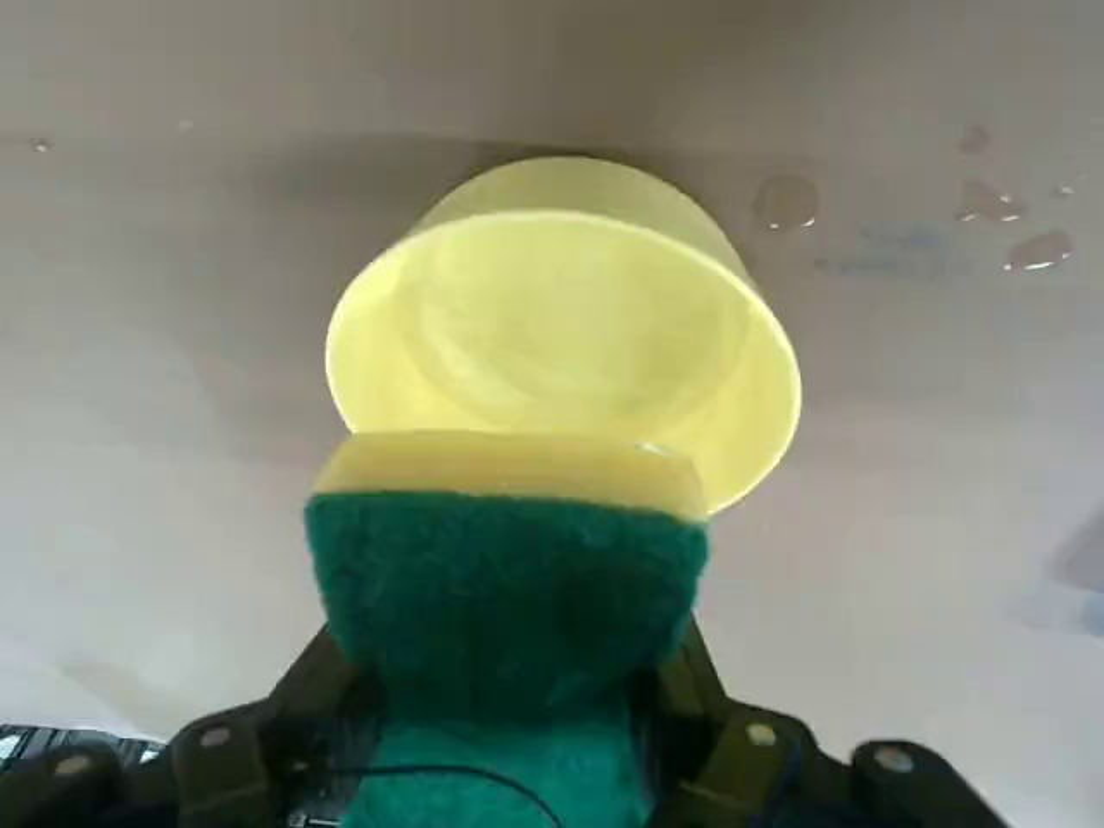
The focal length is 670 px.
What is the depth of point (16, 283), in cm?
21.8
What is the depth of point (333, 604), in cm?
11.1
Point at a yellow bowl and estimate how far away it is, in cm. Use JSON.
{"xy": [564, 297], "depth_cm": 18.6}
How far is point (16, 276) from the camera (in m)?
0.22
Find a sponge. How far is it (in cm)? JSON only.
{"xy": [504, 577], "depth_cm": 10.7}
